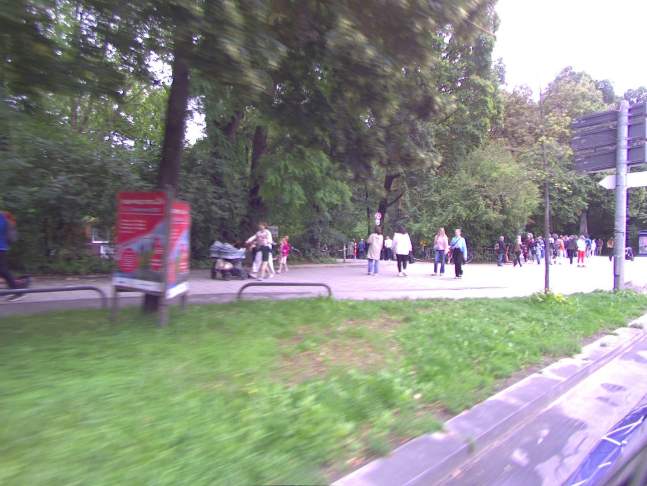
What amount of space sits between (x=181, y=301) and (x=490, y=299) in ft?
19.8

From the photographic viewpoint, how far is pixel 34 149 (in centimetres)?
1069

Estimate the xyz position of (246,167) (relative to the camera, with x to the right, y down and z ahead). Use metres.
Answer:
(-2.86, -2.68, 14.58)

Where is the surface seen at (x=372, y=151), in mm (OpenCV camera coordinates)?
(663, -1218, 5601)

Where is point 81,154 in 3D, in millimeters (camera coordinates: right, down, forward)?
(-6963, -2438, 11032)

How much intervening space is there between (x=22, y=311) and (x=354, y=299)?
5.40m

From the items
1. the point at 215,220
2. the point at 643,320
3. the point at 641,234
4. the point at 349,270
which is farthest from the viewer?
the point at 641,234

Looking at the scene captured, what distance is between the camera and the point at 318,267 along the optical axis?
50.3 feet

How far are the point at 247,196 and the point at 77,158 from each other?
20.0 feet

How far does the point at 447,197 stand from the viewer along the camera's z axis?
2725 cm

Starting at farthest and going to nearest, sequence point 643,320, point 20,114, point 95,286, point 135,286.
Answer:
point 643,320 > point 95,286 > point 135,286 > point 20,114

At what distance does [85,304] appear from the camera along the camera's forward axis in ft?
19.9

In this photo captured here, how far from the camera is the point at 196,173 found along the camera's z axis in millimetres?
11905

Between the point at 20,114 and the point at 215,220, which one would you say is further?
the point at 215,220

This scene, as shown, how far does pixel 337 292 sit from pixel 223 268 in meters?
3.44

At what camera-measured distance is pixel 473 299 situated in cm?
872

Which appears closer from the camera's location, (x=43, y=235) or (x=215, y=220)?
(x=43, y=235)

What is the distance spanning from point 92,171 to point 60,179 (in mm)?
1047

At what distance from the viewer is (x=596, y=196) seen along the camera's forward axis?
39216 millimetres

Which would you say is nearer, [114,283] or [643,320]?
[114,283]

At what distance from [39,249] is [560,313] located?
1158 cm

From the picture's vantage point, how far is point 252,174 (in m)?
13.6

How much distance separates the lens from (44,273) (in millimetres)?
9874
